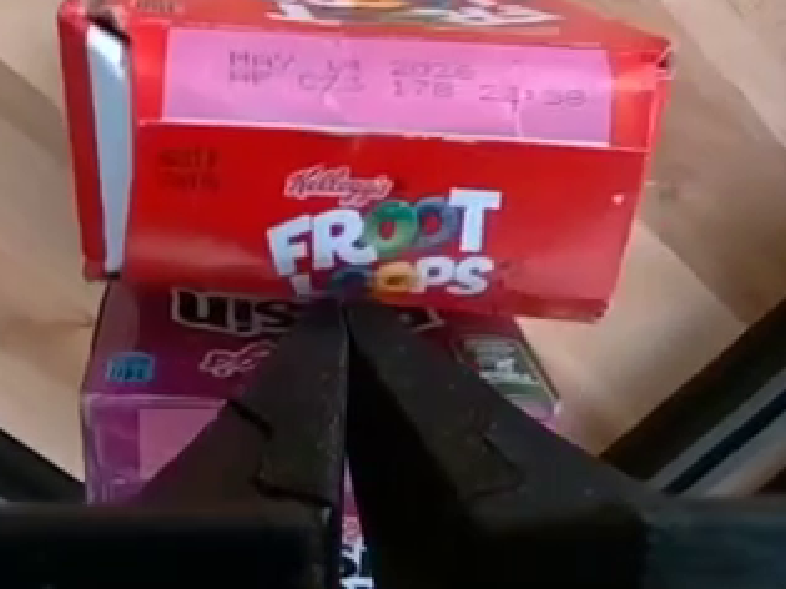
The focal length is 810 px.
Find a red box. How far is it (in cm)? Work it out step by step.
Pixel: (365, 118)
Endpoints: (68, 102), (651, 147)
Apparent span = sqrt((651 - 68)^2 + (147 - 102)^2) = 585 px
Physical span: about 7.3 cm
Distance from the camera = focal length * physical span / apparent span = 810 * 7.3 / 585 = 10.1 cm
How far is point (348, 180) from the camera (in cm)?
9.9
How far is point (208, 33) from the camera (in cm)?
9.8
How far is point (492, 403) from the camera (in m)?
0.074
